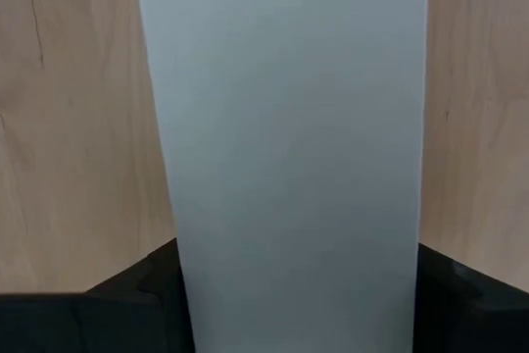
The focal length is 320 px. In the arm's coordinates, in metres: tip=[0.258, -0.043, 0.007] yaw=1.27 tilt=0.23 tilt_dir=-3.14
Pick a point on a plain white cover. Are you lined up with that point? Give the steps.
Plain white cover: pixel (285, 176)
Spot straight below the gripper: (290, 232)
Error right in the picture ~ -0.003 m
Error up in the picture ~ 0.025 m
Picture right, in the arm's axes = (cos(yaw), sin(yaw)) = (cos(1.27), sin(1.27)) = (0.296, 0.955)
Picture up, in the arm's axes = (-sin(yaw), cos(yaw)) = (-0.955, 0.296)
Move = error right * picture right + error up * picture up = -0.003 * (0.296, 0.955) + 0.025 * (-0.955, 0.296) = (-0.025, 0.005) m
Goal = tip + move = (0.258, -0.043) + (-0.025, 0.005) = (0.233, -0.038) m
Distance to move = sqrt((-0.025)**2 + 0.005**2) = 0.025 m
Lined up (within 0.02 m)? 0.025 >= 0.02, so no
